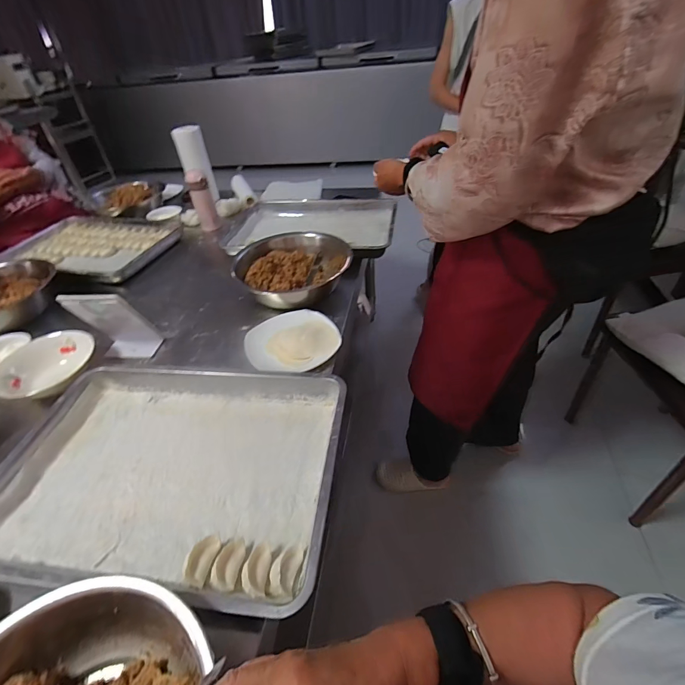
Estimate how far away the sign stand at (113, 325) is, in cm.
73.7
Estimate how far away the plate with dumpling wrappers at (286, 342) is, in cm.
75.0
